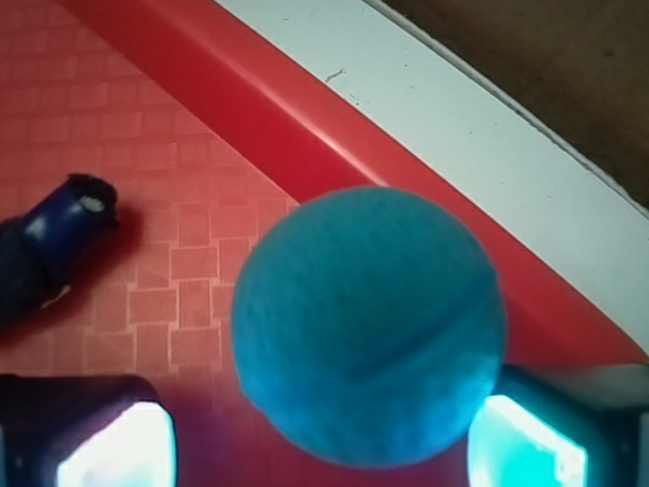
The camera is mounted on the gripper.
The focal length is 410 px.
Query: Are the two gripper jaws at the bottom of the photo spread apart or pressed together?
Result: Spread apart
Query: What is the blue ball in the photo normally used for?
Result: It is normally used for play, such as throwing, catching or bouncing.
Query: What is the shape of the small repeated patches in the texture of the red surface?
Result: The small patches are rectangular.
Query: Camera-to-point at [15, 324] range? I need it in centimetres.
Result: approximately 7.4 centimetres
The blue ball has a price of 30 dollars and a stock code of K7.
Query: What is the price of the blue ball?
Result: The price of the blue ball is 30 dollars.
